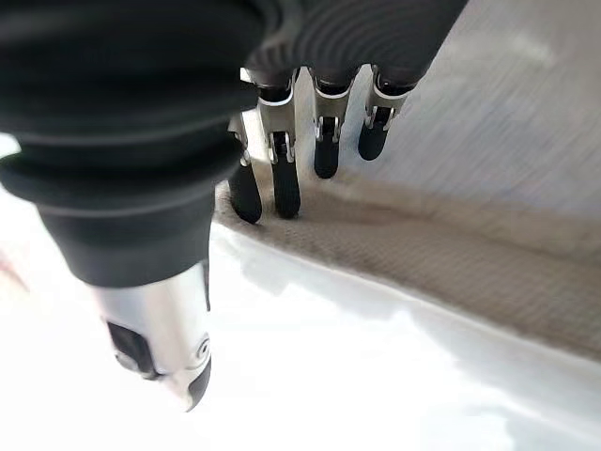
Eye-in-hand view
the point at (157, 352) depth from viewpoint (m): 0.067
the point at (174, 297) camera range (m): 0.068
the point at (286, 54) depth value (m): 0.068
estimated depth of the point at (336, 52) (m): 0.066
